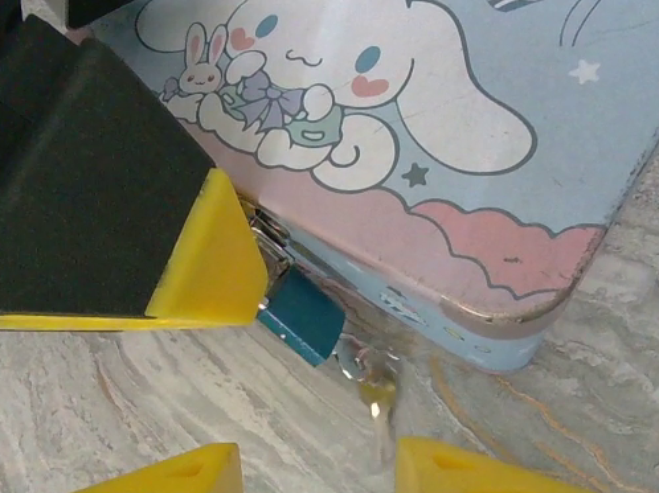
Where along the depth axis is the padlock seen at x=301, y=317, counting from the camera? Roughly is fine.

The camera is 15 cm from the padlock seen at x=301, y=317.

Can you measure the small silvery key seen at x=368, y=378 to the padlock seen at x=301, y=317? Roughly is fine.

Estimated: 4 cm.

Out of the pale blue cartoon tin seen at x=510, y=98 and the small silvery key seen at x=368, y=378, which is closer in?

Pretty sure it's the pale blue cartoon tin.

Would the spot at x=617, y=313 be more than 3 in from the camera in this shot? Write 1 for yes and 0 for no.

1

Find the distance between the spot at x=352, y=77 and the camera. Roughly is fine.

It's 13 cm away.

